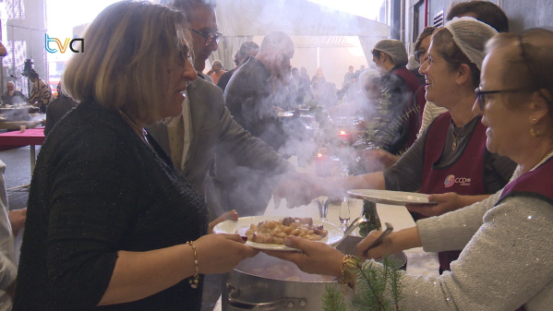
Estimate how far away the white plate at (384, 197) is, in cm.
196.5
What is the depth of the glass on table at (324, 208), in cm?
246.7
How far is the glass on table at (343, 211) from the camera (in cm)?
231.1
